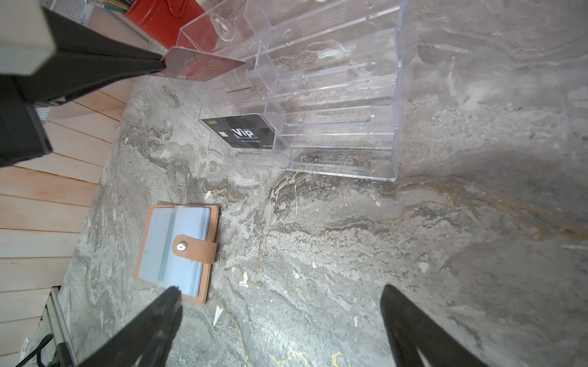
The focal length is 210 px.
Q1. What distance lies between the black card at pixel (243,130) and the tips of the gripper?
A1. 6.4 inches, roughly.

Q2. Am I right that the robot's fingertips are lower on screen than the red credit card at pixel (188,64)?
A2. Yes.

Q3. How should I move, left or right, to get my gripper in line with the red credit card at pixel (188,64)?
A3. Easy: left.

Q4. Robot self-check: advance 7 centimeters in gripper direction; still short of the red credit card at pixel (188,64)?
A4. Yes

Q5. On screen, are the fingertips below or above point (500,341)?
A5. The fingertips appear above point (500,341) in the picture.

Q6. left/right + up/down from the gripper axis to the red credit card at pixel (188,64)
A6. Go 3.1 inches left and 3.6 inches up.

